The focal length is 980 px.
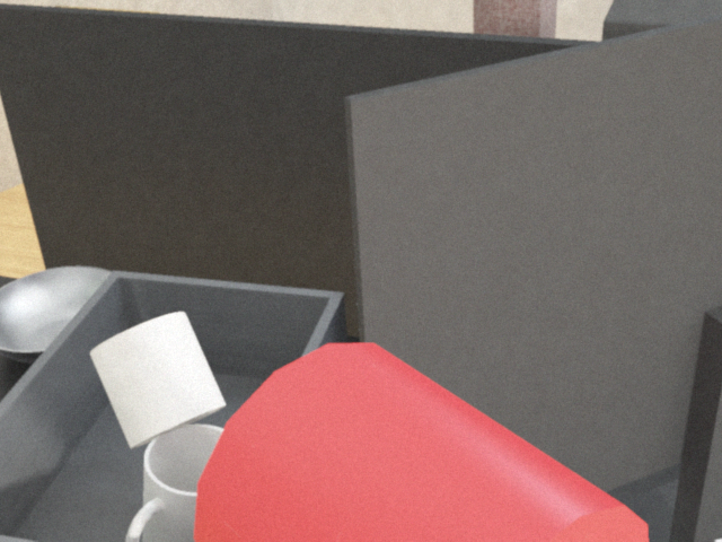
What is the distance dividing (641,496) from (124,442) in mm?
509

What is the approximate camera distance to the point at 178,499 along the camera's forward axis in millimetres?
776

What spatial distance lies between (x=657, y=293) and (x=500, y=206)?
0.505 feet

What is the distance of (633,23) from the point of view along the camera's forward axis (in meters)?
1.796

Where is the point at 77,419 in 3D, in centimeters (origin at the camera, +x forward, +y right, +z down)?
(99.2, -28.8, 15.1)

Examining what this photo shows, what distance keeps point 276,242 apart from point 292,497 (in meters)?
1.092

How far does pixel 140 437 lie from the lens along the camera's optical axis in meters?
0.826

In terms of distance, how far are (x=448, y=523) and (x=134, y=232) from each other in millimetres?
1256

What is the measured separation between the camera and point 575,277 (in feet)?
1.973

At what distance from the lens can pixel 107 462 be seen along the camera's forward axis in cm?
97.6

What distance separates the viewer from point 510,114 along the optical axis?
1.715 feet

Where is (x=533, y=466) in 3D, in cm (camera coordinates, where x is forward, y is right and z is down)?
(29.8, 5.2, 5.9)

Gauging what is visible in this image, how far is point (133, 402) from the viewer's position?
82.5 cm

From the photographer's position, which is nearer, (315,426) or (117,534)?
(315,426)

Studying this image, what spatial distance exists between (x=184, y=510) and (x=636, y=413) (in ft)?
1.176

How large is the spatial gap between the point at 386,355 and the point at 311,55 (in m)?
0.911

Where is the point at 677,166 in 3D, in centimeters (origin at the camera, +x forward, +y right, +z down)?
(59.3, 19.1, -6.3)

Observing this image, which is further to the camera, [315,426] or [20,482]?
[20,482]

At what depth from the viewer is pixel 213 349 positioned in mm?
1072

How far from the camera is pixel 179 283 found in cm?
103.5
